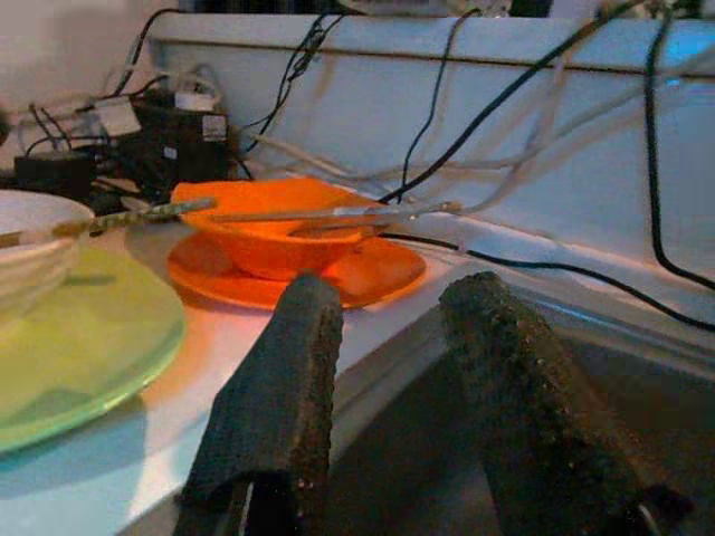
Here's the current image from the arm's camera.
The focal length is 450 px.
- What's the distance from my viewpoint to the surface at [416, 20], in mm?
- 448 millimetres
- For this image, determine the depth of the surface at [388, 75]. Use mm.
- 493 millimetres
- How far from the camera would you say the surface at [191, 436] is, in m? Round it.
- 0.22 metres
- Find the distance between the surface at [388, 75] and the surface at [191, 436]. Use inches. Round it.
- 16 inches
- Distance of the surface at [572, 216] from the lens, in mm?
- 420 millimetres
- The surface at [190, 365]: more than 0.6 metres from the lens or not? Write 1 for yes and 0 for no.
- 0
